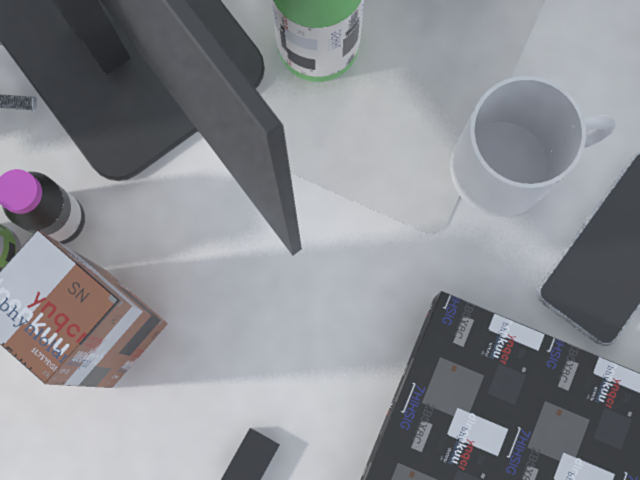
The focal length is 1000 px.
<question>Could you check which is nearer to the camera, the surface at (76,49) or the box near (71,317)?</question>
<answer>box near (71,317)</answer>
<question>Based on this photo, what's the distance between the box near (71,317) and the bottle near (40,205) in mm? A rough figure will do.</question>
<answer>142</answer>
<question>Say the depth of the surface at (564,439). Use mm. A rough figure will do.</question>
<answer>743</answer>
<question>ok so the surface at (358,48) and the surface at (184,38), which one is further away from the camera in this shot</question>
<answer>surface at (358,48)</answer>
